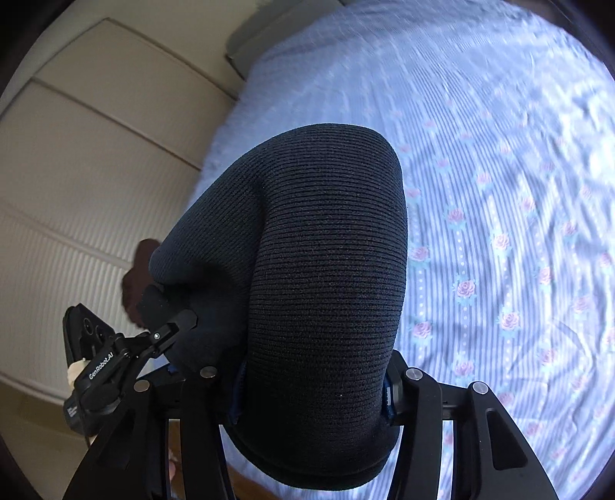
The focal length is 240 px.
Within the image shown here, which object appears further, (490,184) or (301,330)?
(490,184)

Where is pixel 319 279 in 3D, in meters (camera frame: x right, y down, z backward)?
(0.003, 0.005, -0.079)

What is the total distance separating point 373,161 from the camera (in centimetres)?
8.6

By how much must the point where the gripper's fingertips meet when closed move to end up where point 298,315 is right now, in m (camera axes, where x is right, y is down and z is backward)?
(-0.005, -0.019, 0.051)

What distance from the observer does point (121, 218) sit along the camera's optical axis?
106.9 centimetres

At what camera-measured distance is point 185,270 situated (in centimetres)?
12.1

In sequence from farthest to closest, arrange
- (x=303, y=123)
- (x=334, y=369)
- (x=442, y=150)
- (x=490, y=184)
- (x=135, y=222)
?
1. (x=135, y=222)
2. (x=303, y=123)
3. (x=442, y=150)
4. (x=490, y=184)
5. (x=334, y=369)

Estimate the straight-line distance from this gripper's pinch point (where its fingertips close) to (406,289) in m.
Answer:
0.16

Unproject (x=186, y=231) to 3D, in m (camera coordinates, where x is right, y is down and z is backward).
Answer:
(-0.064, -0.017, -0.109)

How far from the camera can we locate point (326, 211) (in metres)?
0.08

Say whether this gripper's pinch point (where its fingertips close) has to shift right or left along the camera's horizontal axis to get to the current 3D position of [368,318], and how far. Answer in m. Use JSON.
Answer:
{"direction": "right", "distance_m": 0.018}

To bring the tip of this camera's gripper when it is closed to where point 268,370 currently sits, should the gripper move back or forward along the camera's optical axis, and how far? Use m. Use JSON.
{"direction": "back", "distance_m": 0.050}

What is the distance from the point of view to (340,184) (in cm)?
8.3

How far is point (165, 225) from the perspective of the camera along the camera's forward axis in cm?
132.5

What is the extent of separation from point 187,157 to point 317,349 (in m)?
1.83

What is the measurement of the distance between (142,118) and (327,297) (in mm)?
1891

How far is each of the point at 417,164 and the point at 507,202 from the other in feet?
0.46

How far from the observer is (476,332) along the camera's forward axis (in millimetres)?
188

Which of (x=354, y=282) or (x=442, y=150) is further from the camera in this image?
(x=442, y=150)

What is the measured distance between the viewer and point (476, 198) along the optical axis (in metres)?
0.22

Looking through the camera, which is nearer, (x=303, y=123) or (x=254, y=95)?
(x=303, y=123)

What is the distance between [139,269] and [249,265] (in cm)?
45.9

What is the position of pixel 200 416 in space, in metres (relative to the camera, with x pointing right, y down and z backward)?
(-0.033, 0.046, -0.055)

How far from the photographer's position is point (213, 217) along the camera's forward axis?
0.337ft

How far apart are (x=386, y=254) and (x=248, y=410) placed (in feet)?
0.27

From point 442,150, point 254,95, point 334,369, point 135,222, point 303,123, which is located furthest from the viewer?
point 135,222

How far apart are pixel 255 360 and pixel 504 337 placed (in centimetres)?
23.3
